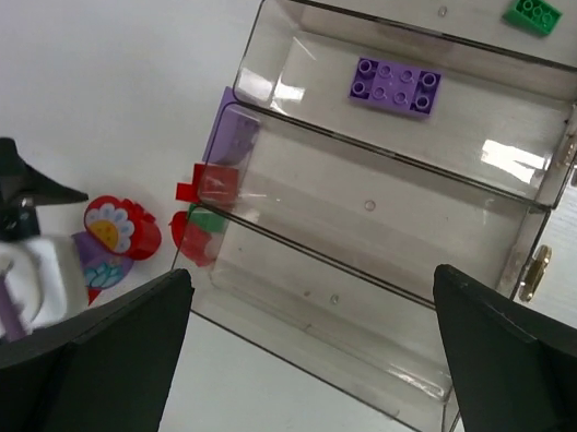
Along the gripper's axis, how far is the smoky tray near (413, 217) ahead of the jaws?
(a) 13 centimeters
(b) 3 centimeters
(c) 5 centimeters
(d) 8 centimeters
(a)

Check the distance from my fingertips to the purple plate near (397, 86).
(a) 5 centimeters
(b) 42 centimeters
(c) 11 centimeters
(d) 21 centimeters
(d)

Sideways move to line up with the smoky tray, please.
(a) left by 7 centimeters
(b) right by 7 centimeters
(b)

